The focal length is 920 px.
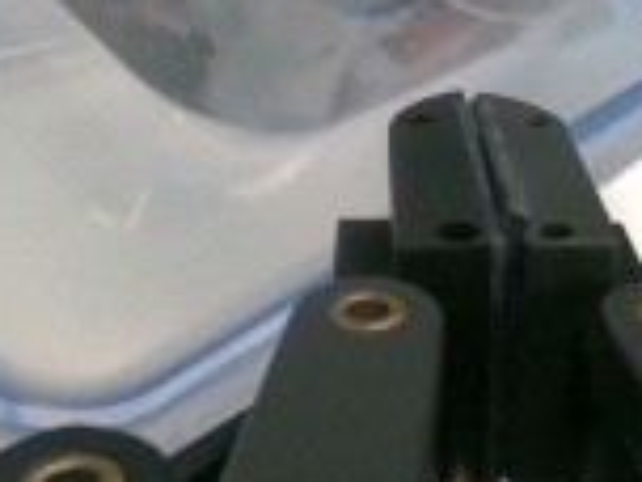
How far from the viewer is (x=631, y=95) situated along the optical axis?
17.9 cm

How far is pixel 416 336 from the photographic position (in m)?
0.073

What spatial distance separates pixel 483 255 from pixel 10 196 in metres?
0.062

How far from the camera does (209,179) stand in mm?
128

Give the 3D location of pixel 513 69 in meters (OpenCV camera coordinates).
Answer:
(0.037, -0.032, 0.170)

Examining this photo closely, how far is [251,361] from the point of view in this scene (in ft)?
0.342

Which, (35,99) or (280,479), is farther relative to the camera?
(35,99)

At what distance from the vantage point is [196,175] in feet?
0.418

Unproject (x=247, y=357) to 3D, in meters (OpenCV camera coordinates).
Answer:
(-0.008, 0.013, 0.104)

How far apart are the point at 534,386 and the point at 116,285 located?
0.173ft

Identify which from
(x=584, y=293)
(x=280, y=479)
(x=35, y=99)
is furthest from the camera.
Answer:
(x=35, y=99)

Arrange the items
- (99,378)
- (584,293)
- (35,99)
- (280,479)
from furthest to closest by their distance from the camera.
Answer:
(35,99) > (99,378) > (584,293) > (280,479)

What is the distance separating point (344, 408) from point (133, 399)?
0.145 ft

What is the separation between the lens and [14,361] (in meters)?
0.101

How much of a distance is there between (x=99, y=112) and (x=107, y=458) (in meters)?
0.074

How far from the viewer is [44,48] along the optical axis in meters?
0.133

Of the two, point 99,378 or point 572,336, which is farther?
point 99,378

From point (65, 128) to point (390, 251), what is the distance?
5.5cm

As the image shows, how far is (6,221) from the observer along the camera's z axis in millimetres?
112

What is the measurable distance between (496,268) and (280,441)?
28 mm

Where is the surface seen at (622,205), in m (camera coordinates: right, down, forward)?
(0.091, -0.011, 0.269)

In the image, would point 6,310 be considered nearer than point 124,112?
Yes

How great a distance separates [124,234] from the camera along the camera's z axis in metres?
0.117
